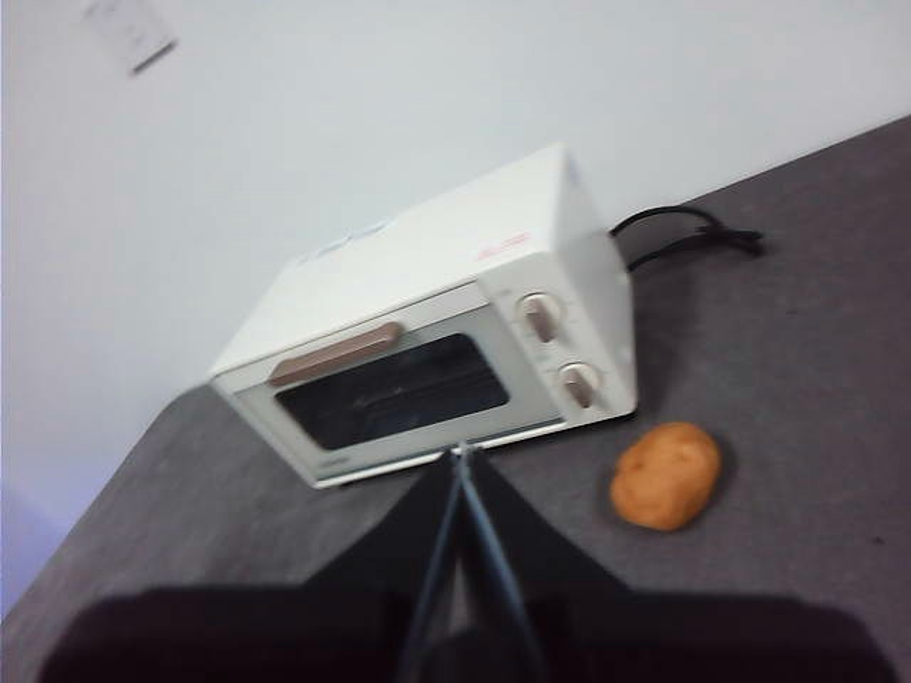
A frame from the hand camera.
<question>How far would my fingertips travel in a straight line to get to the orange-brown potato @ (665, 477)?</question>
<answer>0.362 metres in a straight line.</answer>
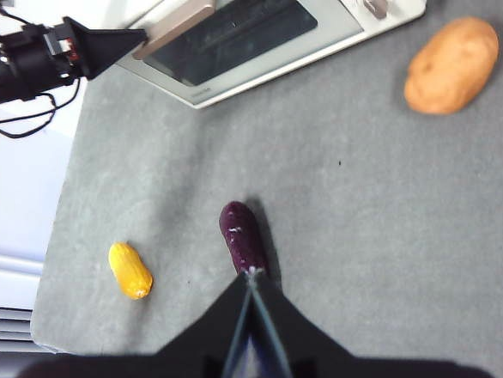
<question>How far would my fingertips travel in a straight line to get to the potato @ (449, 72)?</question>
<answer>0.300 metres in a straight line.</answer>
